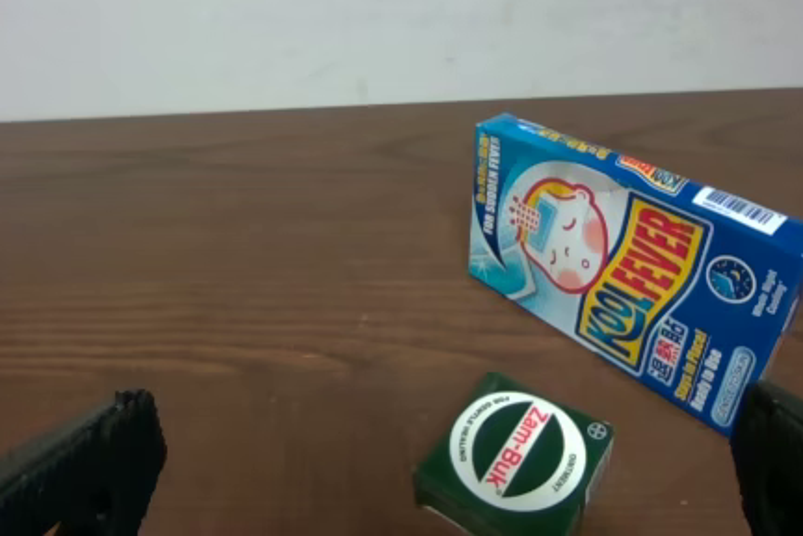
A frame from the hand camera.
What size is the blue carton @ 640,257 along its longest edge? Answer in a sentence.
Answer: The real-world length of the blue carton @ 640,257 comes to approximately 6.6 in.
